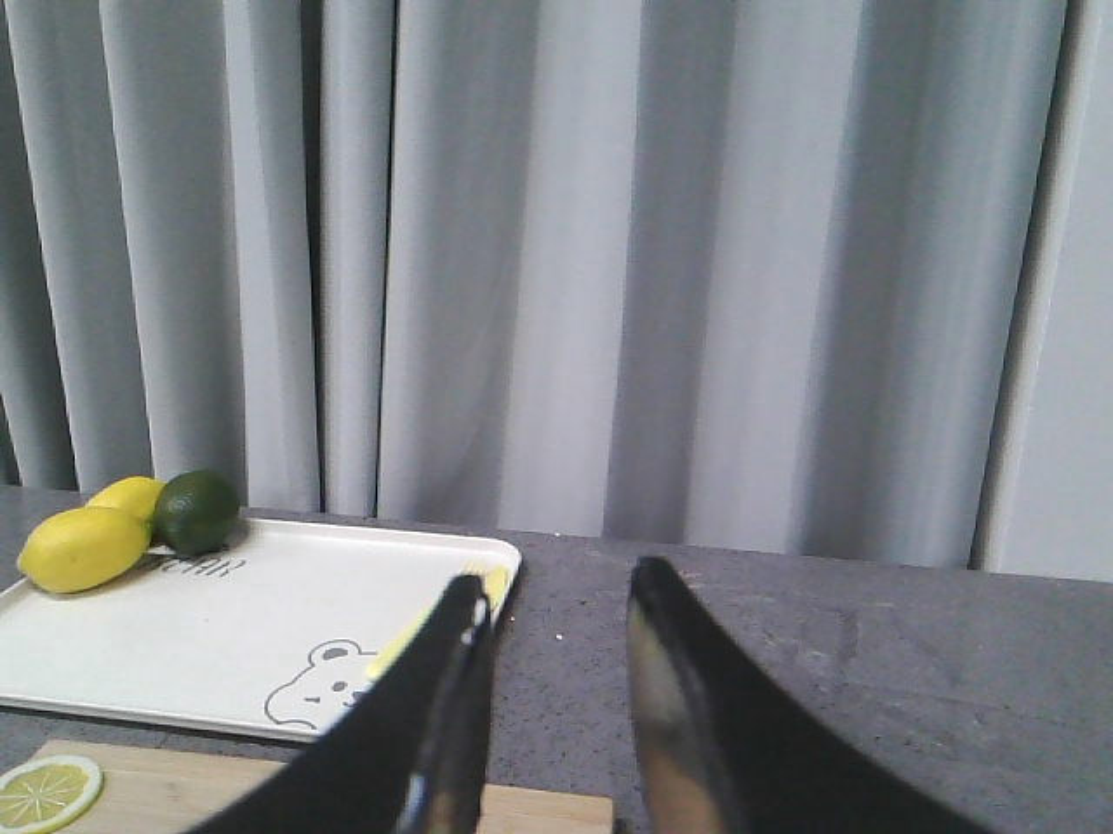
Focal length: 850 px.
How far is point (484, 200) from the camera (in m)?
0.761
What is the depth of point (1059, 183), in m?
0.651
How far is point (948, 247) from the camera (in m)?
0.698
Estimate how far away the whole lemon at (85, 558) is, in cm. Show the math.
Physical size ≈ 6.0 cm
Opposite edges: (75, 510), (92, 586)
Size in pixels = √((92 - 75)² + (586 - 510)²) = 78 px
Distance = focal length × physical size / size in pixels = 850 × 6.0 / 78 = 65.4 cm
